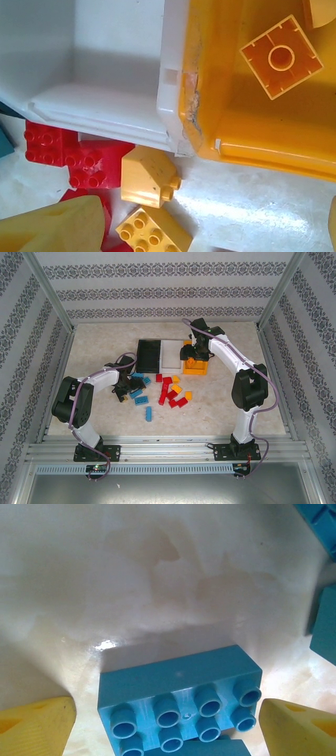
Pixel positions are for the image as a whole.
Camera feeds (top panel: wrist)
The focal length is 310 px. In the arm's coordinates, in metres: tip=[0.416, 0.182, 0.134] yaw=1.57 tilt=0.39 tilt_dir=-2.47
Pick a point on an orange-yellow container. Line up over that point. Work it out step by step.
Orange-yellow container: at (301, 153)
Going straight down, the gripper lands at: (252, 134)
Error right in the picture: about 0.028 m
Error up in the picture: about -0.008 m
Picture right, in the arm's axes = (cos(yaw), sin(yaw)) = (cos(1.57), sin(1.57)) = (0.001, 1.000)
Picture up, in the arm's axes = (-sin(yaw), cos(yaw)) = (-1.000, 0.001)
Move = error right * picture right + error up * picture up = 0.028 * (0.001, 1.000) + (-0.008) * (-1.000, 0.001) = (0.008, 0.028) m
Target = tip + move = (0.416, 0.182) + (0.008, 0.028) = (0.424, 0.210) m
Length of the move = sqrt(0.008^2 + 0.028^2) = 0.029 m
Lined up to begin with (within 0.02 m)? 0.029 >= 0.02, so no
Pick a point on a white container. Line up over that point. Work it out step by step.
White container: at (81, 5)
Going straight down, the gripper lands at: (252, 134)
Error right in the picture: about -0.127 m
Error up in the picture: about 0.079 m
Picture right, in the arm's axes = (cos(yaw), sin(yaw)) = (cos(1.57), sin(1.57)) = (0.001, 1.000)
Picture up, in the arm's axes = (-sin(yaw), cos(yaw)) = (-1.000, 0.001)
Move = error right * picture right + error up * picture up = -0.127 * (0.001, 1.000) + 0.079 * (-1.000, 0.001) = (-0.079, -0.127) m
Target = tip + move = (0.416, 0.182) + (-0.079, -0.127) = (0.337, 0.055) m
Length of the move = sqrt((-0.079)^2 + (-0.127)^2) = 0.150 m
Lined up to begin with (within 0.02 m)? 0.150 >= 0.02, so no
